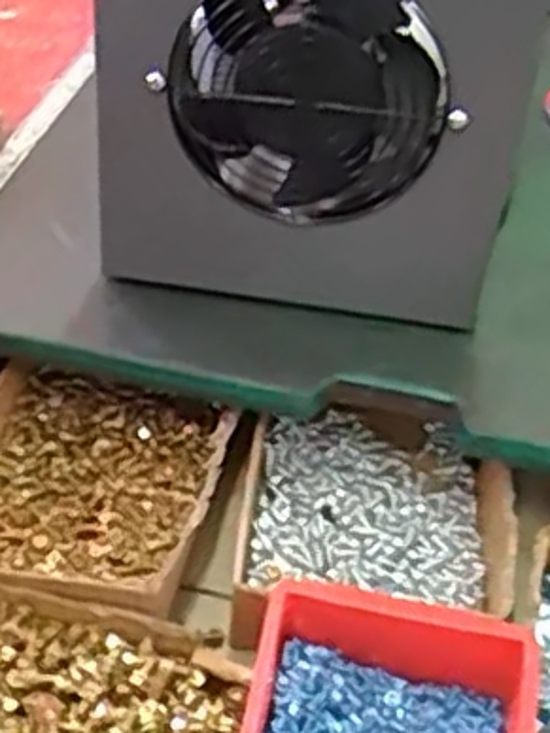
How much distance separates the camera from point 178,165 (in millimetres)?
653

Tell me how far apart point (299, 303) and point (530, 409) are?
155 millimetres

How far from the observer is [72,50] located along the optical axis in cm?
101.5

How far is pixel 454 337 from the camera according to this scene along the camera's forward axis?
0.703 meters

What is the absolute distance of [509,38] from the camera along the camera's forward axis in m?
0.568

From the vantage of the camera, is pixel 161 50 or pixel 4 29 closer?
pixel 161 50

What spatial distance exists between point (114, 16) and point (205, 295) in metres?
0.186

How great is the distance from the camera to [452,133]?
61.6 centimetres

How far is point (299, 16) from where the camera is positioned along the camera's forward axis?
1.997ft

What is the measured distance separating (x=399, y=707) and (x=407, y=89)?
1.054ft

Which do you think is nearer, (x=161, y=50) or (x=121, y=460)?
(x=161, y=50)

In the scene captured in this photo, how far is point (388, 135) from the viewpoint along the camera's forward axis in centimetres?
62.5

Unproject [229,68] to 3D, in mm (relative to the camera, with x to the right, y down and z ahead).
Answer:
(-26, -164, 640)

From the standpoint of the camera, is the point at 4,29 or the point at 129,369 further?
the point at 4,29

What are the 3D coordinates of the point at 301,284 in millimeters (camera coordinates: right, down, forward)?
(16, -50, 705)

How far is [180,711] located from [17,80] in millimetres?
618

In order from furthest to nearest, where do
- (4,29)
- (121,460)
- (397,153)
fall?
1. (4,29)
2. (121,460)
3. (397,153)

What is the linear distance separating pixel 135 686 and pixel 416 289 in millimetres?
289

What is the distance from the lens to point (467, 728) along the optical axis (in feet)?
1.870

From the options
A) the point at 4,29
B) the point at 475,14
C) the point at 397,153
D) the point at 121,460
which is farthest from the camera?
the point at 4,29

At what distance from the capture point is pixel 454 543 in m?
0.668

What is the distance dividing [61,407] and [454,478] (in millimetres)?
253

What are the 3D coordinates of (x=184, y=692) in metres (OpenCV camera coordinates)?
(-0.045, 0.160, 0.548)
